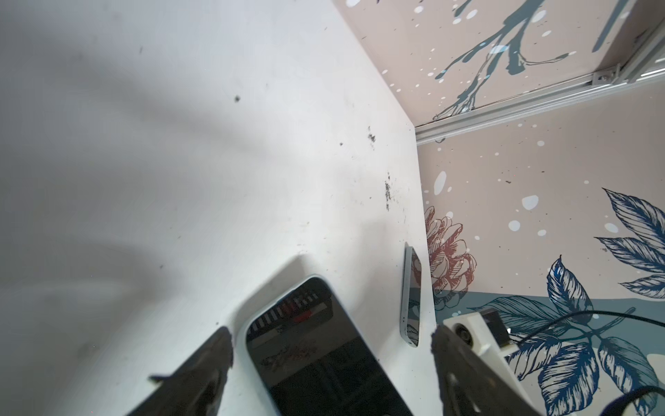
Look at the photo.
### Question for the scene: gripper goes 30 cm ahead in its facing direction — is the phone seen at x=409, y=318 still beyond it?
Nope.

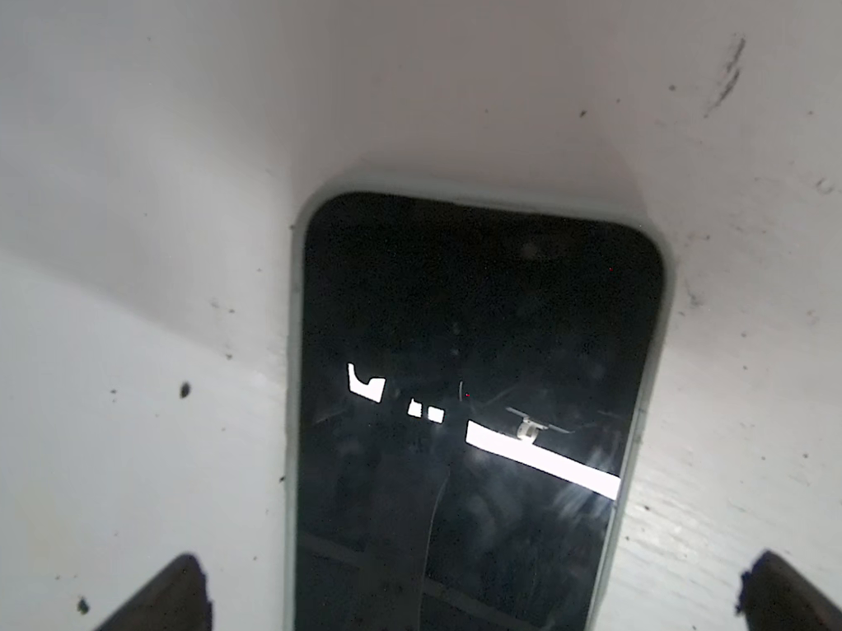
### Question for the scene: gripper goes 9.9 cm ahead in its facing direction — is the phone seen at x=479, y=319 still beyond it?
Nope.

